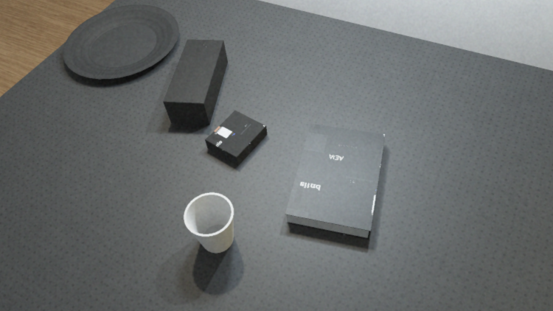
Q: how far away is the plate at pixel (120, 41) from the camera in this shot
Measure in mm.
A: 1012
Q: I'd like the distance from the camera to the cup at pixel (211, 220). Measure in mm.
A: 693
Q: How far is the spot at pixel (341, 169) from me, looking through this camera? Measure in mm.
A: 723
